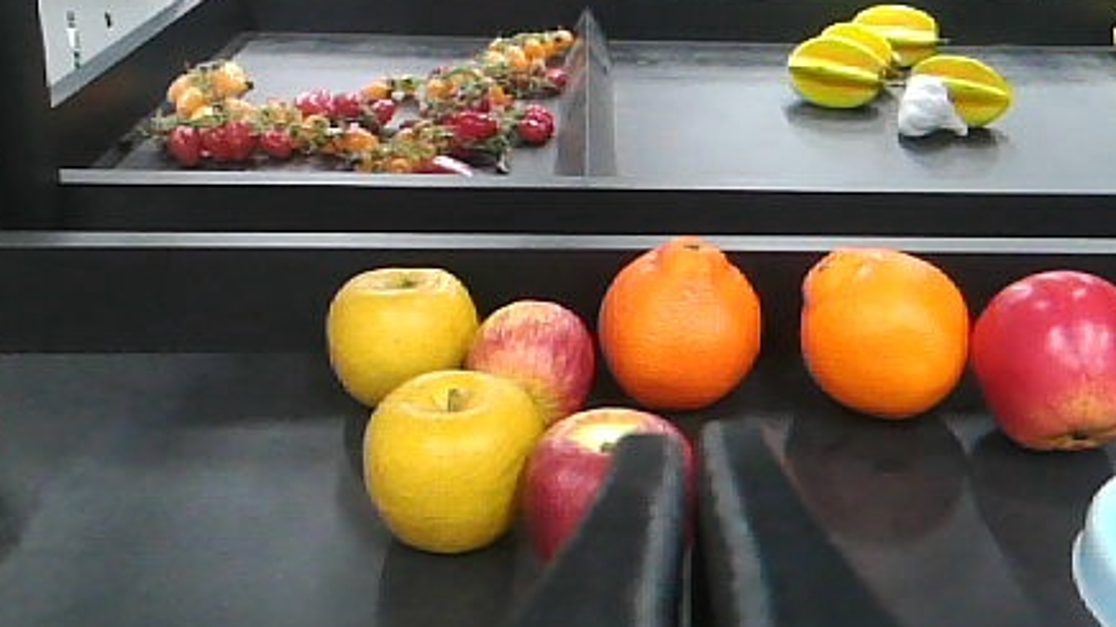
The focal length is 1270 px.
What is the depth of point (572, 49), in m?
1.38
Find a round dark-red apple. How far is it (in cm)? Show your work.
Pixel: (1063, 346)
Edge pixels: (1064, 272), (1064, 449)
Span in pixels = 449 − 272 = 177 px
Real span ≈ 9.1 cm
Distance from the camera = focal length × real span ÷ span in pixels = 1270 × 9.1 ÷ 177 = 65.3 cm
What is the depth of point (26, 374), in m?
0.72
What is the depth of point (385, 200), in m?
0.84
